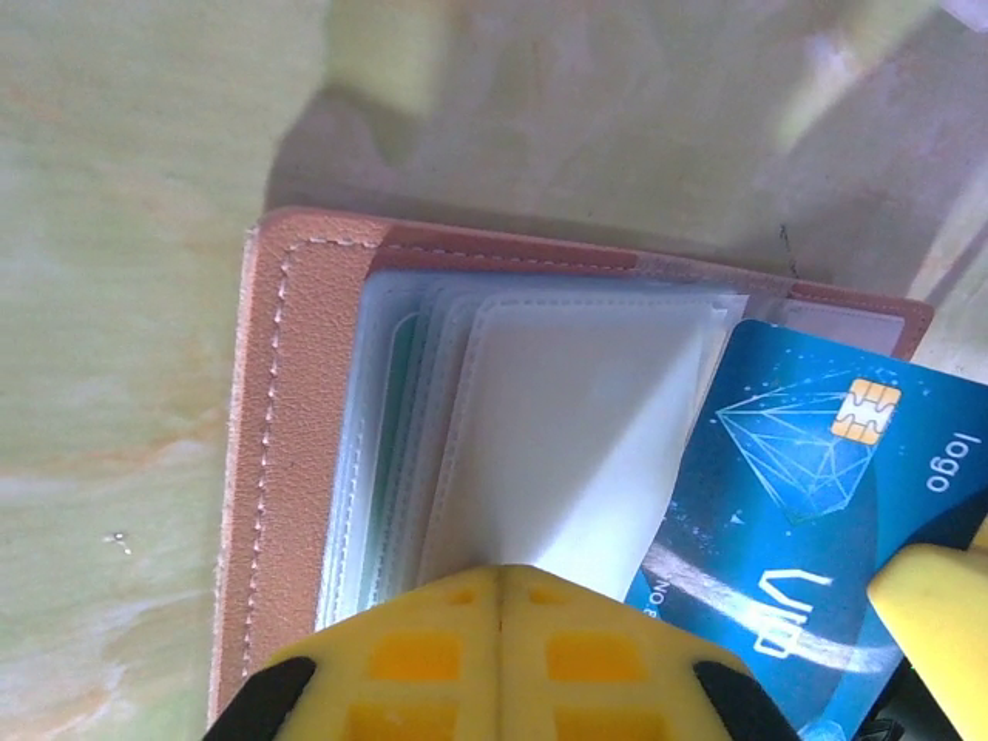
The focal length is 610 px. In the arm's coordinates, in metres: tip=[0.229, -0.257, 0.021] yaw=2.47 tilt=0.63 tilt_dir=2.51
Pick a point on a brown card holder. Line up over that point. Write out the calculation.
Brown card holder: pixel (311, 258)
Spot straight below the gripper: (501, 559)
Offset right in the picture ≈ -0.022 m
Offset up in the picture ≈ 0.052 m
Picture right, in the arm's axes = (cos(yaw), sin(yaw)) = (cos(2.47), sin(2.47)) = (-0.783, 0.622)
Picture up, in the arm's axes = (-sin(yaw), cos(yaw)) = (-0.622, -0.783)
Move = offset right × picture right + offset up × picture up = -0.022 × (-0.783, 0.622) + 0.052 × (-0.622, -0.783) = (-0.015, -0.054) m
Target = tip + move = (0.229, -0.257) + (-0.015, -0.054) = (0.214, -0.311) m
Length of the move = √((-0.015)² + (-0.054)²) = 0.056 m
Lined up already (within 0.02 m)? 0.056 ≥ 0.02, so no
